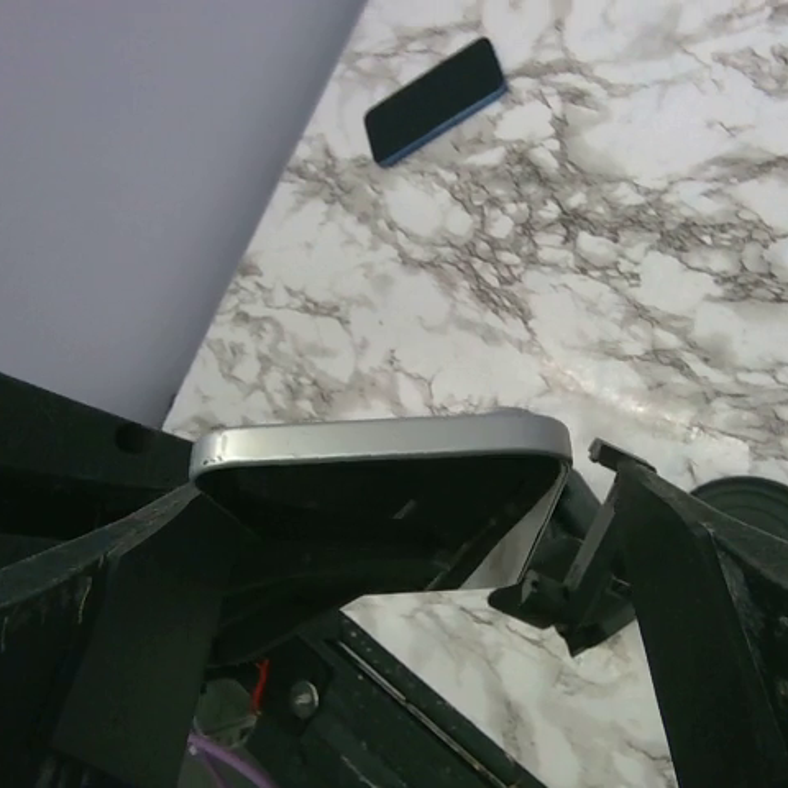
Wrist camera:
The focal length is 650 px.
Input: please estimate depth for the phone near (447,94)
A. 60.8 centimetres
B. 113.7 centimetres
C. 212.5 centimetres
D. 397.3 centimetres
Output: A. 60.8 centimetres
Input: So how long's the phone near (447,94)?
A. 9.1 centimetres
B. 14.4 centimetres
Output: B. 14.4 centimetres
